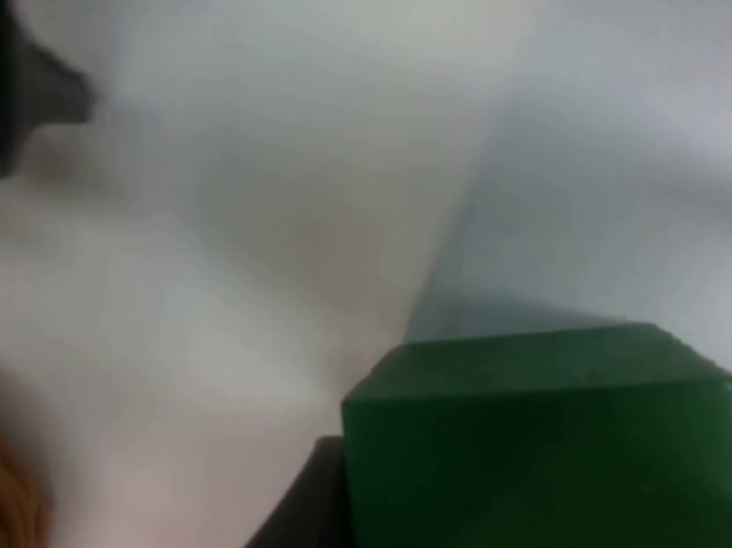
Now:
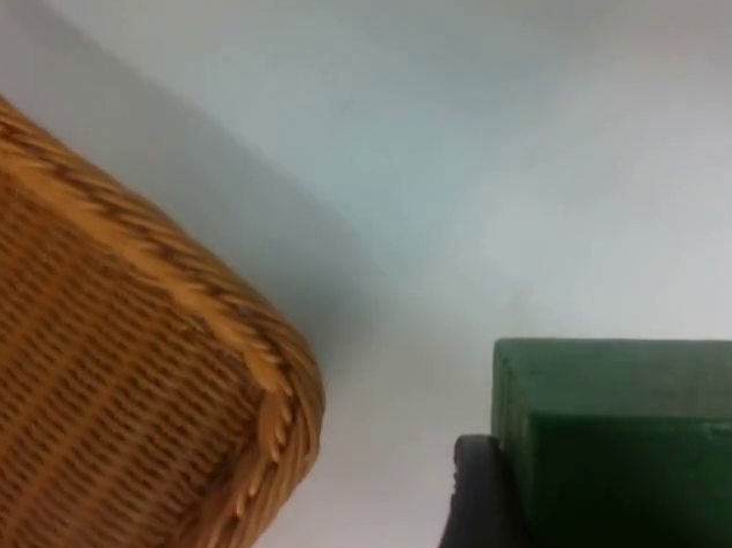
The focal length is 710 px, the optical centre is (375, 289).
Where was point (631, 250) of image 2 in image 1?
[650, 134]
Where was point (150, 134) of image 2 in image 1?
out of view
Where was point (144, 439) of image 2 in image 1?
out of view
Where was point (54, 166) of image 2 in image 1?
out of view
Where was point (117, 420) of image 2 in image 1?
out of view
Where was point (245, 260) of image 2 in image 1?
out of view
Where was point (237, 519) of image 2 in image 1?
out of view
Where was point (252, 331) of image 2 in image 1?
out of view
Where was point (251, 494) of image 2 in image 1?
out of view
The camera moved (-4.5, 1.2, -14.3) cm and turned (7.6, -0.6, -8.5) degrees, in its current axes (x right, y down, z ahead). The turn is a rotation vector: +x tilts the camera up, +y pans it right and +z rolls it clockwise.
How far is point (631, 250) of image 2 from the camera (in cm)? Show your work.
In image 1: (650, 134)
Lens distortion: small
Without the rotation = (650, 134) rotated by (-7.6, 0.6, 8.5) degrees = (667, 272)
Disparity in x = 667 − 631 = 36 px
Pixels from centre = 667 − 375 = 292 px
Depth = (focal length × move right − pixels from centre × move ahead) / disparity = (710 × (-4.5) − 292 × (-14.3)) / 36 = (-3195 − (-4175.6)) / 36 = 980.6 / 36 = 27.2 cm
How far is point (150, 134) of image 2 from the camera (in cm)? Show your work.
In image 1: out of view, so can't triangulate
Depth by eye ≈ 32.0 cm
